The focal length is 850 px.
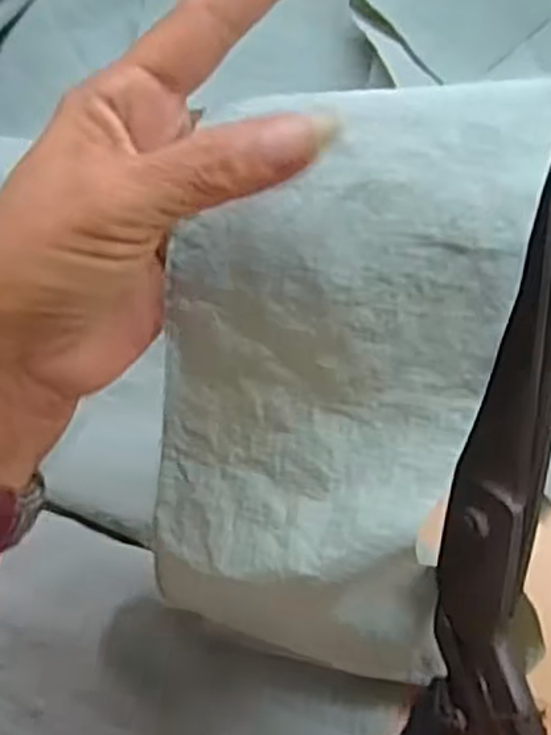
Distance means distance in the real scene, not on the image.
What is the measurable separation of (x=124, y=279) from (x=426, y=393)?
0.08 meters

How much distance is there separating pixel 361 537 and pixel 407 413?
0.04 m

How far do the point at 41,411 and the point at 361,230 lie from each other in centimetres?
10.0

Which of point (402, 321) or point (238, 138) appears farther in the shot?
point (402, 321)

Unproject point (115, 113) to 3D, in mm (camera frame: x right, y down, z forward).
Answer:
(-41, -66, 223)

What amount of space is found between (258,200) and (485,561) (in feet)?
0.37

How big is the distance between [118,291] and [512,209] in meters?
0.10

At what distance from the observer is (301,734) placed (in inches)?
12.80

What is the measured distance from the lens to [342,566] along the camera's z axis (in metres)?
0.22

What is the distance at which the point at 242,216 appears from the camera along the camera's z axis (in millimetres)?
225

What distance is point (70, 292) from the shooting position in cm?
20.5

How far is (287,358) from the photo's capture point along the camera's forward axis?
0.767 feet

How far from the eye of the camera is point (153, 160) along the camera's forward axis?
19.9 centimetres

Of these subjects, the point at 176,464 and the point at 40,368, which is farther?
the point at 176,464

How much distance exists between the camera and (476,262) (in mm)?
205

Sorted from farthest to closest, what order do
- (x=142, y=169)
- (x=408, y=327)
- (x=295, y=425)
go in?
(x=295, y=425), (x=408, y=327), (x=142, y=169)

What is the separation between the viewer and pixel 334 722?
32.7cm

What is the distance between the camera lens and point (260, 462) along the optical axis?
248mm

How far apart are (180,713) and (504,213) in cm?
22.3

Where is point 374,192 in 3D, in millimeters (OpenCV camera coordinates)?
(25, -44, 213)

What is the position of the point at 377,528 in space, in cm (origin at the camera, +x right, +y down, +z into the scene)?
(2.6, 4.2, 21.9)

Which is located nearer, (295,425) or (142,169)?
(142,169)

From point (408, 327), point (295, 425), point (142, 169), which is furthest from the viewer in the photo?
point (295, 425)
